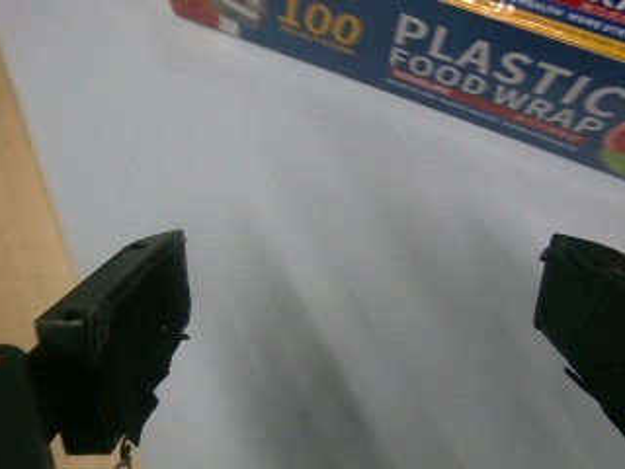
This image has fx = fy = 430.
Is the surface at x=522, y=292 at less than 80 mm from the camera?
no
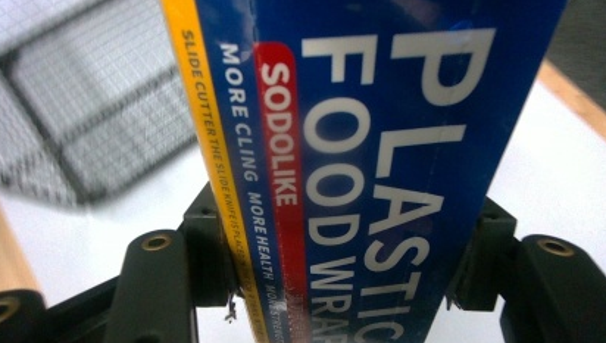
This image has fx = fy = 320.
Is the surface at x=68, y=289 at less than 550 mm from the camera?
yes
